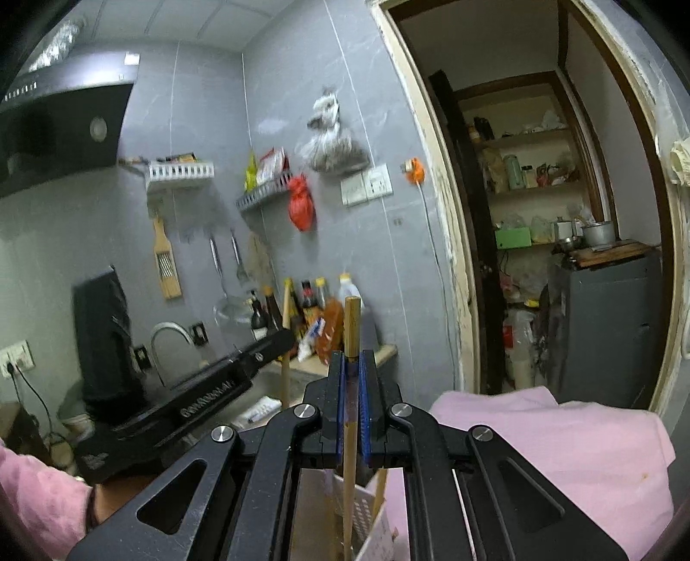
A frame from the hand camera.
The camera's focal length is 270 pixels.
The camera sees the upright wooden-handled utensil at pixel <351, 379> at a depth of 4.6 inches.
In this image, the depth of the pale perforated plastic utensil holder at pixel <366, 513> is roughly 7.2 inches.
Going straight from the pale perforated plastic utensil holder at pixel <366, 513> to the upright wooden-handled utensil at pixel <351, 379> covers 7.0 inches.
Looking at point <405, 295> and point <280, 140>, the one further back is point <280, 140>.
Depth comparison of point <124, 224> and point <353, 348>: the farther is point <124, 224>.
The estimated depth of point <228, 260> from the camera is 37.7 inches.
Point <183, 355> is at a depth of 30.8 inches.
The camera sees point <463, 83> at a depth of 53.0 inches.
